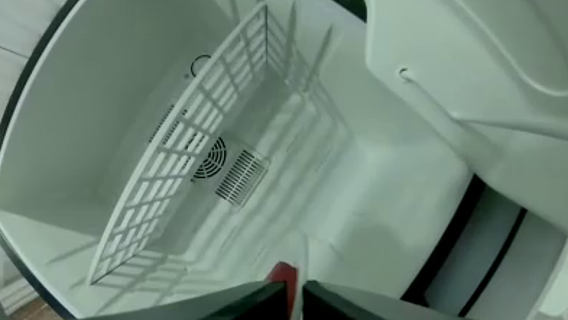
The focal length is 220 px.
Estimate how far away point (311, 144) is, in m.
0.361
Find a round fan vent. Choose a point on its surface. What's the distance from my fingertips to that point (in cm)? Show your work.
Where the fingertips would meet: at (280, 276), depth ≈ 10.7 cm
Round fan vent: at (216, 158), depth ≈ 33.7 cm
Forward = object depth - fingertip depth = 33.7 - 10.7 = 23.0 cm
Right of the fingertips ≈ -11.7 cm
Down from the fingertips ≈ -7.8 cm
Distance = √(forward² + right² + down²) = √(23.0² + (-11.7)² + (-7.8)²) = 27.0 cm
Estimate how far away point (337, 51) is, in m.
0.195
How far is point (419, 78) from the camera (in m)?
0.104
